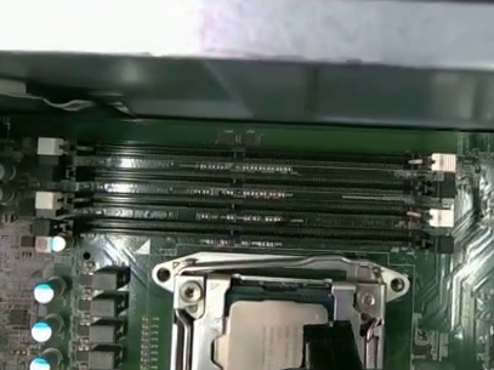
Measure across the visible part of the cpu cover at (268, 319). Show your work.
Real size ≈ 8.4 cm
Edge pixels: (172, 324), (385, 315)
Size in the image = √((385 - 172)² + (324 - 315)²) = 213 px
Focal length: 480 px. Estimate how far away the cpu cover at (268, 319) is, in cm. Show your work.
Depth = focal length · real size / size in the image = 480 · 8.4 / 213 = 18.9 cm
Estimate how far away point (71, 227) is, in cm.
18.3
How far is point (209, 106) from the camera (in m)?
0.17
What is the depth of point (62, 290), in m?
0.19
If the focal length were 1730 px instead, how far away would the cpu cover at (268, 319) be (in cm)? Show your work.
Depth = focal length · real size / size in the image = 1730 · 8.4 / 213 = 68.2 cm
